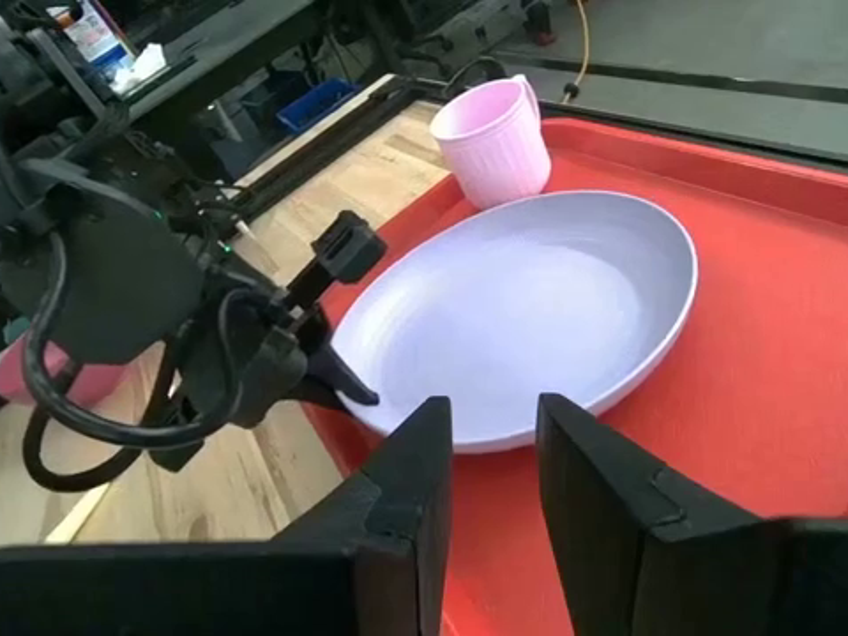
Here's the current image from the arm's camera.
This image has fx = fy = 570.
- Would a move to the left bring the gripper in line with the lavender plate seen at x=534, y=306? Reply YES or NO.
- NO
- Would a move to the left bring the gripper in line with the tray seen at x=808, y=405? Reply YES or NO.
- NO
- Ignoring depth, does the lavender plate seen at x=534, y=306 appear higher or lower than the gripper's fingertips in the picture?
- The lavender plate seen at x=534, y=306 is higher in the picture.
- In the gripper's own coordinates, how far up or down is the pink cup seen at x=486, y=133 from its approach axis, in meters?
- You'd move 0.038 m up.
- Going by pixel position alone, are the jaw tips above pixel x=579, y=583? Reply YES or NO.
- YES.
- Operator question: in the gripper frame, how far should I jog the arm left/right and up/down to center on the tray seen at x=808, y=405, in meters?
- The gripper should go 0.175 m right and 0.083 m down.
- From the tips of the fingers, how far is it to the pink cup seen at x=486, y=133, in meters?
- 0.381 m, roughly.
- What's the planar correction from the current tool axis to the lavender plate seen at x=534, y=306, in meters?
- You'd move 0.057 m right and 0.077 m down.
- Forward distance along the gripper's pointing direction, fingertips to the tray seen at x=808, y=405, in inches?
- 6.2 in forward.
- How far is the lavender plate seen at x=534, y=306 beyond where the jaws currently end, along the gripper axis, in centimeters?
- It's 29.2 cm.
